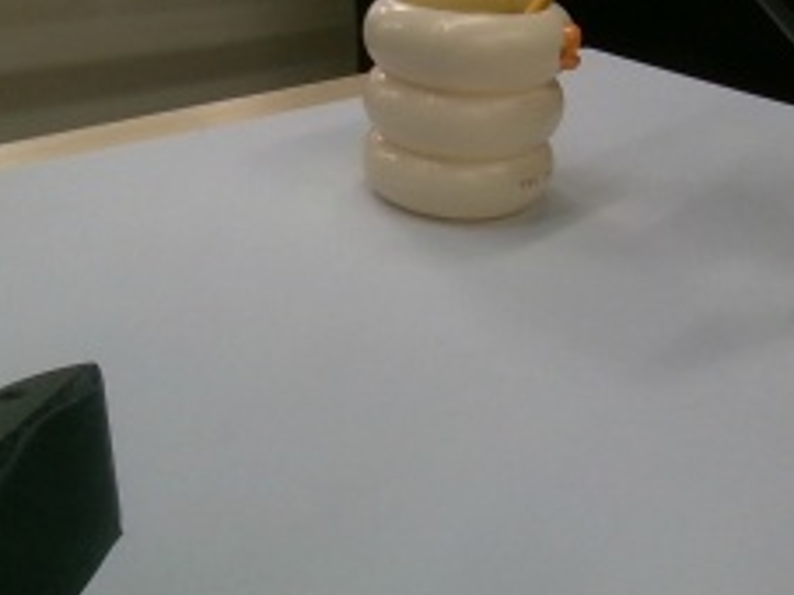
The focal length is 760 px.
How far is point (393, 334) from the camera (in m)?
0.302
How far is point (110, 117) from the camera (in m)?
1.559
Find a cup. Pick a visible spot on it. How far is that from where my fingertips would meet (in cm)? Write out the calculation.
Where the fingertips would meet: at (463, 390), depth ≈ 11.4 cm
Cup: at (463, 92), depth ≈ 34.8 cm
Forward = object depth − fingertip depth = 34.8 − 11.4 = 23.4 cm
Right of the fingertips ≈ 2.0 cm
Down from the fingertips ≈ -12.1 cm
Straight-line distance = √(forward² + right² + down²) = √(23.4² + 2.0² + (-12.1)²) = 26.4 cm
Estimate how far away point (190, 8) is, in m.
1.575
